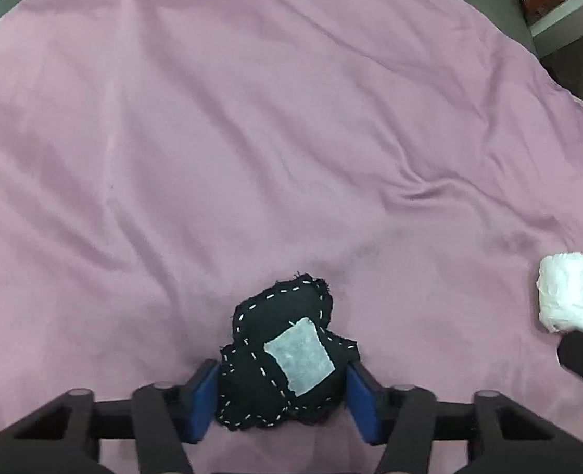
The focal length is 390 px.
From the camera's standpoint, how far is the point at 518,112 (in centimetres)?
24.4

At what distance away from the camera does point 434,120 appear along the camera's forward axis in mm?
226

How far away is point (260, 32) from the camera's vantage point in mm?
230

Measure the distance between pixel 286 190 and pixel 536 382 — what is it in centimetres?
16.5

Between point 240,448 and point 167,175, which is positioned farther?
point 167,175

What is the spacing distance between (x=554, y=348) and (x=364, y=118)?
0.170m

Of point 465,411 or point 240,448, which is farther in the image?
point 240,448

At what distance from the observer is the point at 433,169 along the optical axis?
21.0cm

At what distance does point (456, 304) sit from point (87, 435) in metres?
0.167

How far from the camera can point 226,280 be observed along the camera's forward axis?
164 millimetres

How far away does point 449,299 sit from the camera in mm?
178

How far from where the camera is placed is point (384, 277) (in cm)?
17.7

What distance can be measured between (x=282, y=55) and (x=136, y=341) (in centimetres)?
18.3

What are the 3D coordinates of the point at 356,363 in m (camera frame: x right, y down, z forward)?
(0.024, 0.045, 0.134)

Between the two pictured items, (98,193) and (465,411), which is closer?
(465,411)

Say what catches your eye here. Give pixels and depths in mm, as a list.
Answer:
- black stitched fabric toy (283, 345): 132 mm
- pink sheet (236, 139): 195 mm

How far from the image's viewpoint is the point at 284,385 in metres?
0.127

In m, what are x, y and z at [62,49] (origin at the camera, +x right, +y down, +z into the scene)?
(-0.149, -0.129, 0.203)
